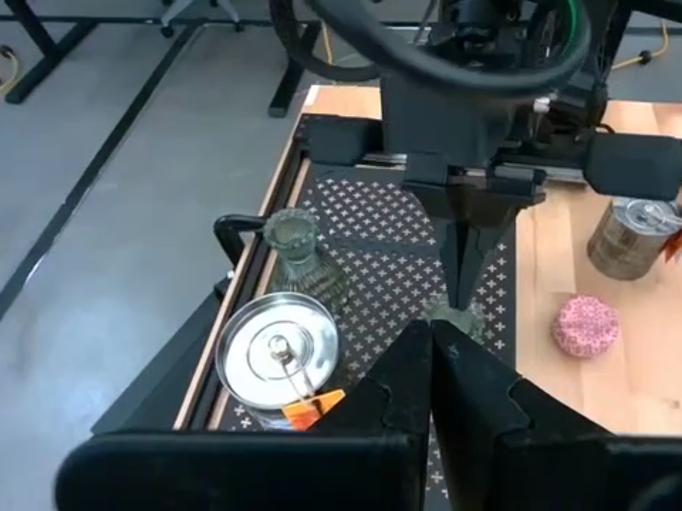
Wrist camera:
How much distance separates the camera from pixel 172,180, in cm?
The camera is 191.4 cm from pixel 172,180.

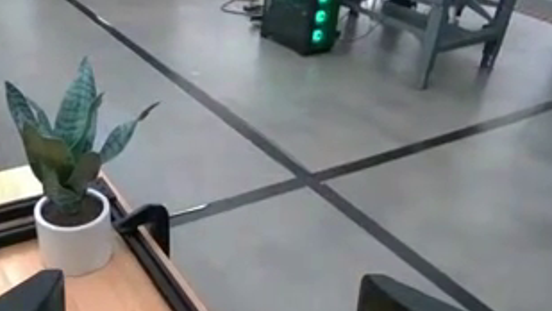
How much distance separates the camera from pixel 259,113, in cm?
The camera is 304.4 cm from pixel 259,113.

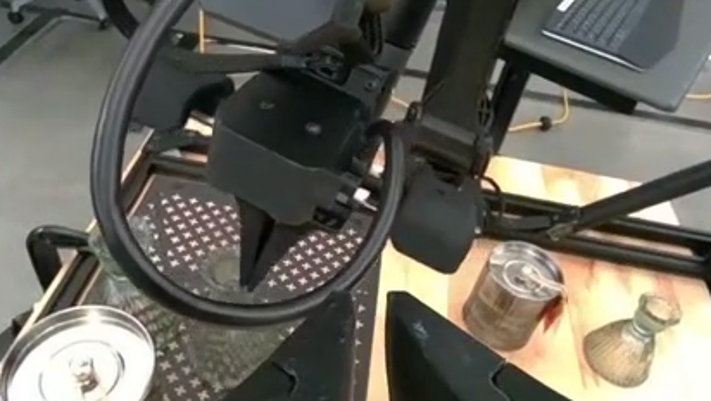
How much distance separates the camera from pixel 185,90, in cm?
The camera is 26.8 cm from pixel 185,90.

